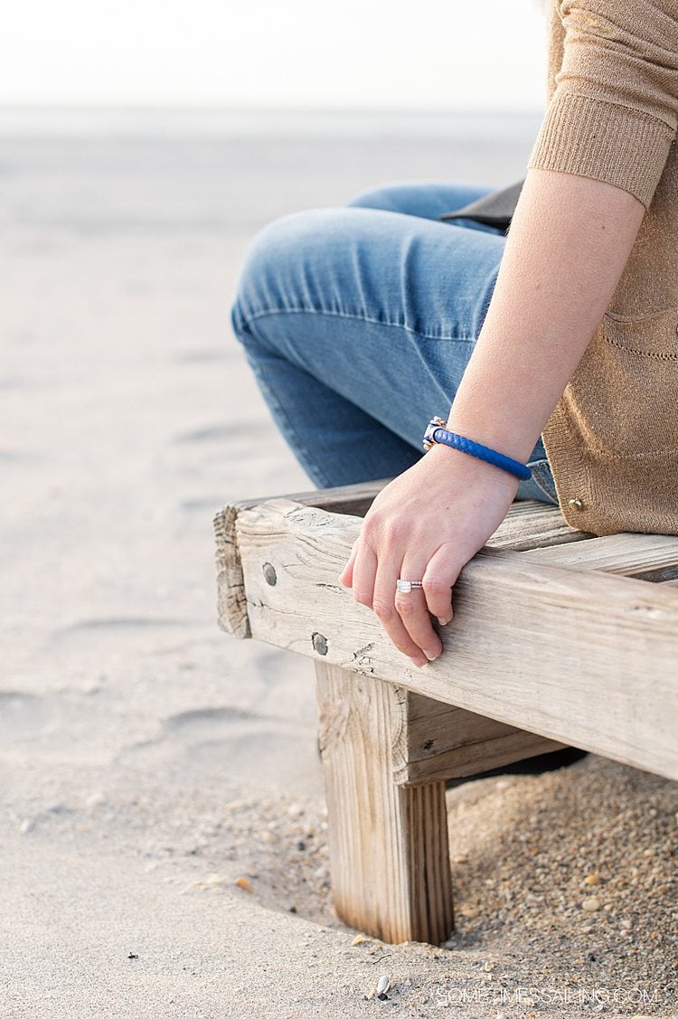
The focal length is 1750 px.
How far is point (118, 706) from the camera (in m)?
1.95
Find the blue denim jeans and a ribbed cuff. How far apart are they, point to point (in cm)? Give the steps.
Blue denim jeans: pixel (369, 325), depth ≈ 148.5 cm
Ribbed cuff: pixel (603, 143), depth ≈ 113.2 cm
Difference in the image plane ≈ 16.6 cm
Depth difference = 148.5 - 113.2 = 35.3 cm
Total distance = √(difference in the image plane² + depth difference²) = √(16.6² + 35.3²) = 39.0 cm
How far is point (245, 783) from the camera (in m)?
1.80
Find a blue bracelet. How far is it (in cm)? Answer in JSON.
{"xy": [472, 448], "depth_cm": 113.7}
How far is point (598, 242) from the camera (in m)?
1.13
